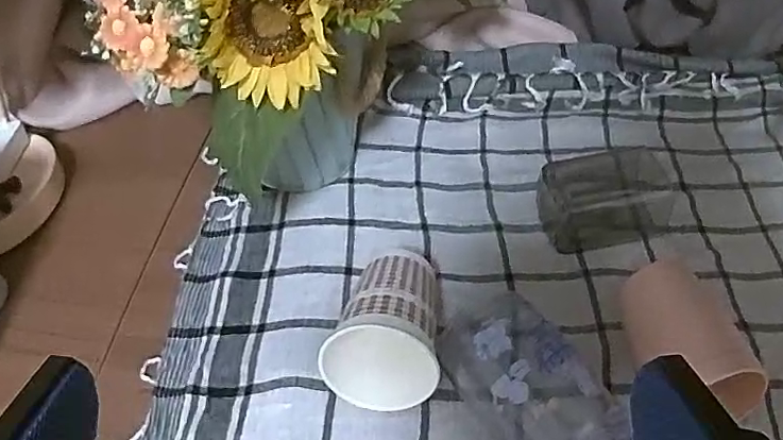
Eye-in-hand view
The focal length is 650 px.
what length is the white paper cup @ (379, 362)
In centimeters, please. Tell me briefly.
Around 10.1 cm long.
